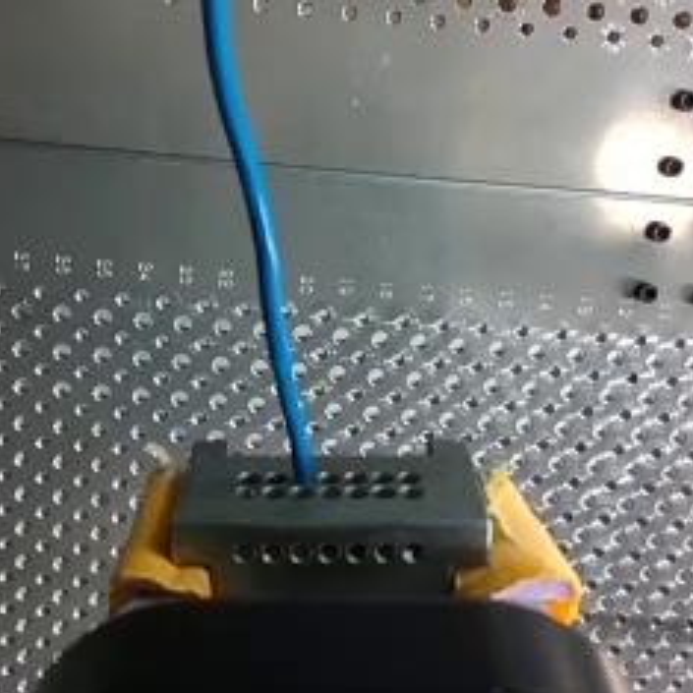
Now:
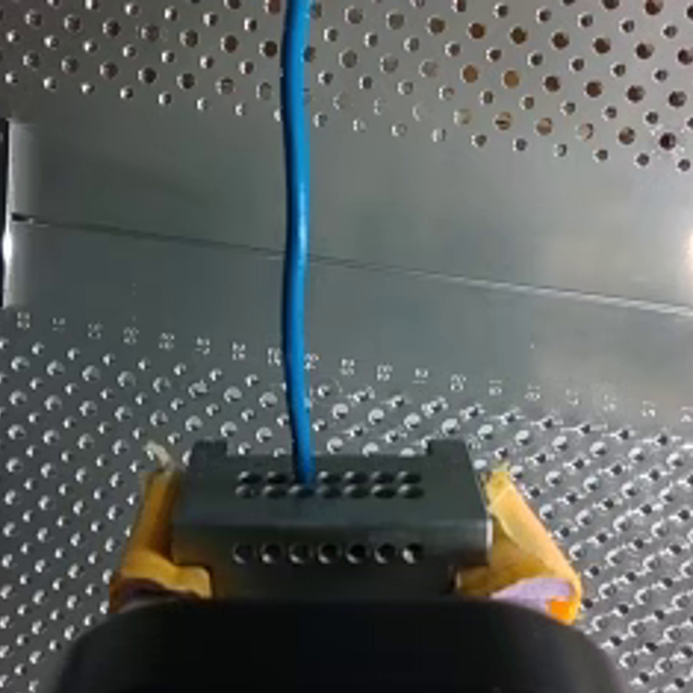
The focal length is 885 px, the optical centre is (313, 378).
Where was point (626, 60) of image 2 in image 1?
out of view
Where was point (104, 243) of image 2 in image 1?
out of view
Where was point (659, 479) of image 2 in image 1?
[523, 373]
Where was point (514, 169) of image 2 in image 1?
[348, 42]
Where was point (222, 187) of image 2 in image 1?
[24, 76]
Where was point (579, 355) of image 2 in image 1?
[432, 246]
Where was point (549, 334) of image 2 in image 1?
[400, 225]
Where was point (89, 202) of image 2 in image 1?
out of view
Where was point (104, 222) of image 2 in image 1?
out of view
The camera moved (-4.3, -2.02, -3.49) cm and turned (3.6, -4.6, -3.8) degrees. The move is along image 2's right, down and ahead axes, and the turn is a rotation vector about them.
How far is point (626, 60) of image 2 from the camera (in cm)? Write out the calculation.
Same point in image 1: out of view, so can't triangulate
Depth by eye ≈ 42.9 cm
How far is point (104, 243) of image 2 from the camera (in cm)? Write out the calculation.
Same point in image 1: out of view, so can't triangulate
Depth by eye ≈ 47.4 cm
